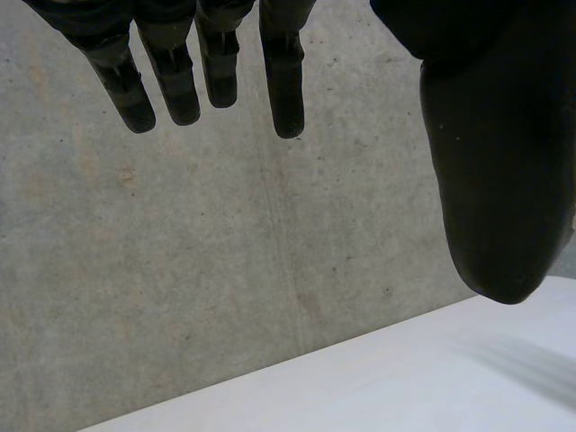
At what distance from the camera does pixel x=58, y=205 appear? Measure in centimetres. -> 57.8 centimetres
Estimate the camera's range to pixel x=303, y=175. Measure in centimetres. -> 70.3 centimetres
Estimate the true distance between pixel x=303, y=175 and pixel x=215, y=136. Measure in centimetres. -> 18.5 centimetres
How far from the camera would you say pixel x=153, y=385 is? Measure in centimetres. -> 62.6 centimetres
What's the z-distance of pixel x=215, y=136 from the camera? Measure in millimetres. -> 651 millimetres
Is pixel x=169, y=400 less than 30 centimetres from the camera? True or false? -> false
